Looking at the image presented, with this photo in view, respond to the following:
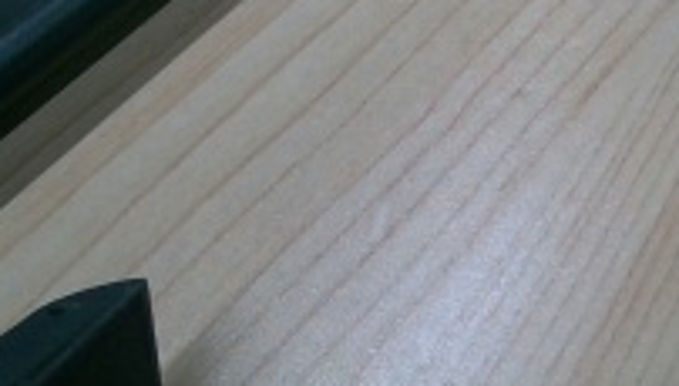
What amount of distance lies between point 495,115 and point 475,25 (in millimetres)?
23

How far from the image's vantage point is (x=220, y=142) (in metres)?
0.143

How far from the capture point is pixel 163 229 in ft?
0.440

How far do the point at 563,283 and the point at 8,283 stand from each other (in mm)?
91

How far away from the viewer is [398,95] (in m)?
0.144

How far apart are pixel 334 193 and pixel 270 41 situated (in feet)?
0.127

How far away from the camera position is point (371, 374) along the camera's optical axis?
0.116 meters

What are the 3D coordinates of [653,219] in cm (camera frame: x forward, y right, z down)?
(12.4, 5.6, 0.5)

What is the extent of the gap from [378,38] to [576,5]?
4.2 cm

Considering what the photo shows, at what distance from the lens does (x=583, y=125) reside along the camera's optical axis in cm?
13.6

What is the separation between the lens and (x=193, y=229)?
133 mm

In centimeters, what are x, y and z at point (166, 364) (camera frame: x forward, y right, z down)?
(11.3, -2.6, 2.6)

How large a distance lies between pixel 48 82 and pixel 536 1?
9.9 cm

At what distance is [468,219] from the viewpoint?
0.128 m

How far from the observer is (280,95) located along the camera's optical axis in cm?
14.7

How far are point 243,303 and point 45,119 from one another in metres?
0.057

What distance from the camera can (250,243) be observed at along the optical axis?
0.429 feet

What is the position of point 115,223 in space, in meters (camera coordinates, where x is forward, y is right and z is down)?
(0.136, -0.039, 0.006)
